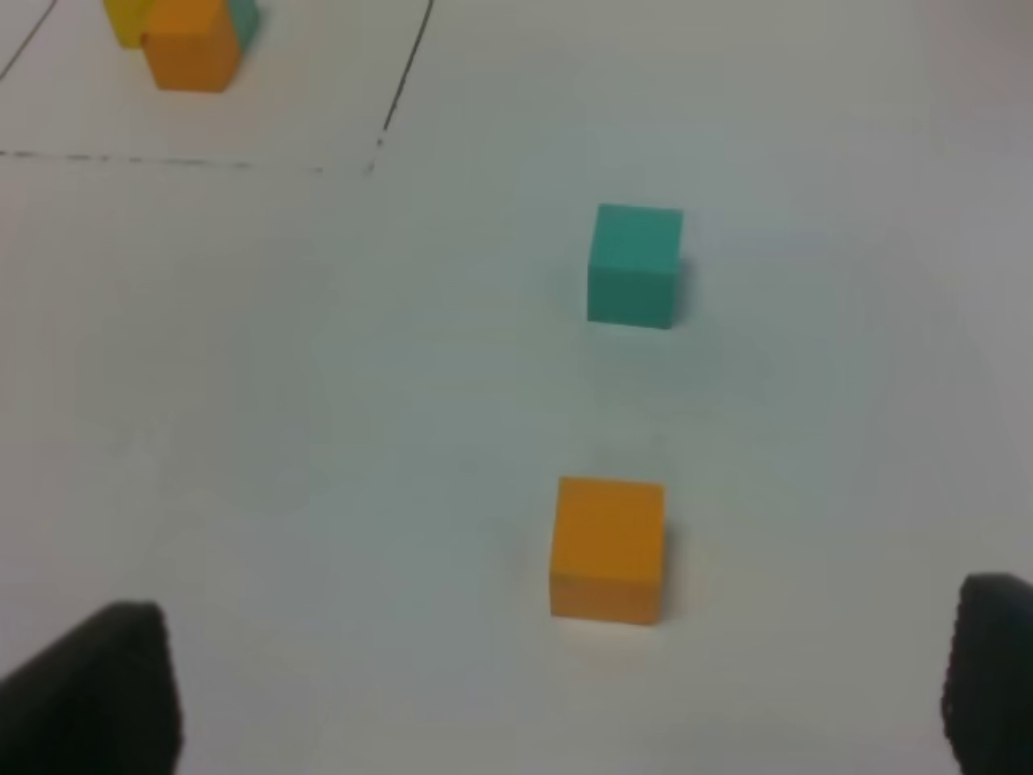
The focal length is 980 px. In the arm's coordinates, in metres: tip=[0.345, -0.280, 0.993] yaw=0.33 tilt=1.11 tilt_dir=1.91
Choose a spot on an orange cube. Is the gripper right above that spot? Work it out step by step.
Orange cube: at (609, 548)
Spot straight below the gripper: below the image
Error right in the image ≈ 0.035 m
Error up in the image ≈ 0.132 m
Image right, in the arm's axes = (cos(yaw), sin(yaw)) = (cos(0.33), sin(0.33)) = (0.946, 0.324)
Image up, in the arm's axes = (-sin(yaw), cos(yaw)) = (-0.324, 0.946)
Move = error right · image right + error up · image up = 0.035 · (0.946, 0.324) + 0.132 · (-0.324, 0.946) = (-0.010, 0.136) m
Goal = tip + move = (0.345, -0.280) + (-0.010, 0.136) = (0.335, -0.144) m
Length of the move = √((-0.010)² + 0.136²) = 0.136 m
Lined up (within 0.02 m)? 0.136 ≥ 0.02, so no
